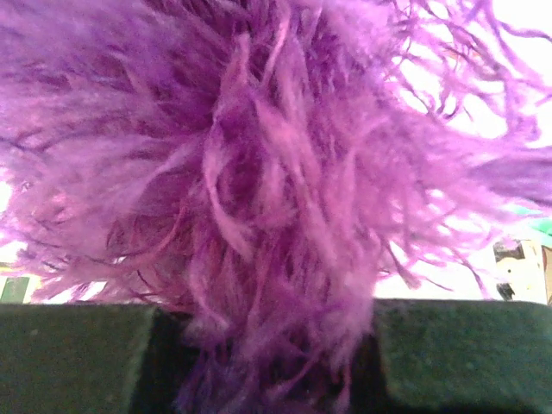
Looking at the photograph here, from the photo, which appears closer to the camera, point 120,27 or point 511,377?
point 511,377

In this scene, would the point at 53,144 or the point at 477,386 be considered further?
the point at 53,144

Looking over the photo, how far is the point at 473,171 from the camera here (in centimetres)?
6.8

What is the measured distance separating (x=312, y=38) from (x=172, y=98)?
0.099 ft

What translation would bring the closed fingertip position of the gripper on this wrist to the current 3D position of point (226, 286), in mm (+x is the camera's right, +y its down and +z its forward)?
(-7, -4, -91)

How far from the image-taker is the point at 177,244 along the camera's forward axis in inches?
2.62

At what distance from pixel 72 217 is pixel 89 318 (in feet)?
0.137

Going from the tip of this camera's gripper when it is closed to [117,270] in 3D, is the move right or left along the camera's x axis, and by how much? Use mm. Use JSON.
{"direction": "left", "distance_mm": 30}

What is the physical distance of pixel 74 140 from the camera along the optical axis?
0.068m

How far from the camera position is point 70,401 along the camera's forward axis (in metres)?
0.029

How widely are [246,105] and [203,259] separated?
0.094 ft

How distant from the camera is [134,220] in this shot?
0.067 m

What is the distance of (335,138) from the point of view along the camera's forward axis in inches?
2.48

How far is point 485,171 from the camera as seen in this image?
68mm

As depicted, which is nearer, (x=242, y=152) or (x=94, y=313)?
(x=94, y=313)

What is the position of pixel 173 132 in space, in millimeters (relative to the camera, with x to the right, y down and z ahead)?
(-21, -15, 68)

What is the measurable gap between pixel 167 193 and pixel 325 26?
45 millimetres

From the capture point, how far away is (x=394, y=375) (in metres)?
0.038

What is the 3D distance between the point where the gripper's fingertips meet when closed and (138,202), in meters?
0.089

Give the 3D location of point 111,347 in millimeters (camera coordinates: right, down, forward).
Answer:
(-17, 15, 35)

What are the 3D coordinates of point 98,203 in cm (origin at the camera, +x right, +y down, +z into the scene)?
(-3.5, -0.1, 6.7)

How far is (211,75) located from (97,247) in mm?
41

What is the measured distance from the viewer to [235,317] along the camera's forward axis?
57mm
